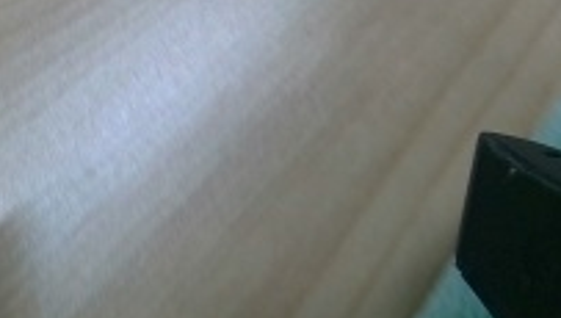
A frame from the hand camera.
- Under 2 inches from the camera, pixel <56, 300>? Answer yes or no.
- no
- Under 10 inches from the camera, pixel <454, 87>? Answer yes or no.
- yes
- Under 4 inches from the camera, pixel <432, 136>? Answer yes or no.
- no
